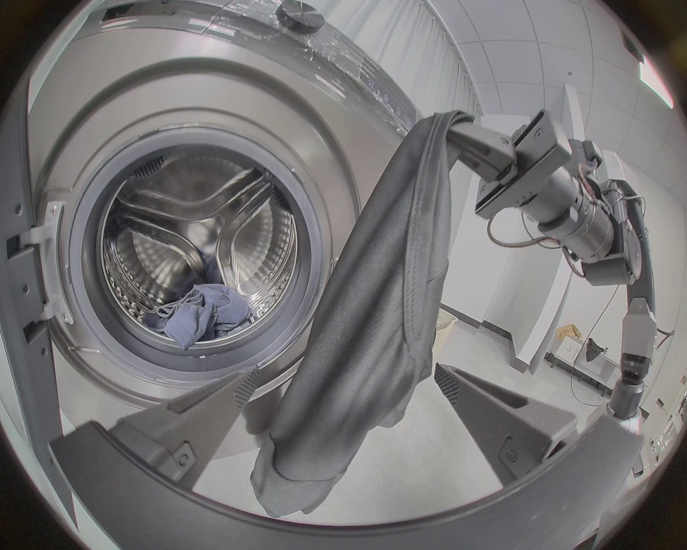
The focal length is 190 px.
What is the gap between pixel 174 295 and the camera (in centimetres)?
38.7

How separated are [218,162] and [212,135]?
299 millimetres

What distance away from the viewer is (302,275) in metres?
0.284

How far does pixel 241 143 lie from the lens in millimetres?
145

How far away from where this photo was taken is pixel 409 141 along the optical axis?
0.341ft

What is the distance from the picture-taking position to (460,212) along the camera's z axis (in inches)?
78.09

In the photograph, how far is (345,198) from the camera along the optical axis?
25.3 cm

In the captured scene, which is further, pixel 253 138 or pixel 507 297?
pixel 507 297

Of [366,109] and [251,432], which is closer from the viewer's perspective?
[366,109]

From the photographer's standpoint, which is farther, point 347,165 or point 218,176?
point 218,176

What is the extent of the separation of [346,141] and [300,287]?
218 mm

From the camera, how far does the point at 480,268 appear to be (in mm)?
1948

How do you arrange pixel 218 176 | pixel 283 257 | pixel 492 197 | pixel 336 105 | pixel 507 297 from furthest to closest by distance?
pixel 507 297 > pixel 283 257 > pixel 218 176 > pixel 336 105 > pixel 492 197

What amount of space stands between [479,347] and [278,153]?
1941 mm

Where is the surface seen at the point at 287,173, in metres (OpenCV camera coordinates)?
(-0.062, -0.113, 0.188)

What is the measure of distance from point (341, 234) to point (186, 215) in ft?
1.187

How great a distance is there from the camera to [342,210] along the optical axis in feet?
0.848

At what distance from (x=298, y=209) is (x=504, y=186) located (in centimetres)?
21.3

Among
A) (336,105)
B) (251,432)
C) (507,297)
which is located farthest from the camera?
(507,297)

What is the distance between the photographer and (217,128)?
0.127 meters

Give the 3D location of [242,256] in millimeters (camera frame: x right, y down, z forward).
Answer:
(-273, -49, 466)

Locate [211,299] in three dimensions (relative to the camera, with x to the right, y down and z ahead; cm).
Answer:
(-27.8, 5.3, 34.0)

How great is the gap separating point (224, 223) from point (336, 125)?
0.345 metres
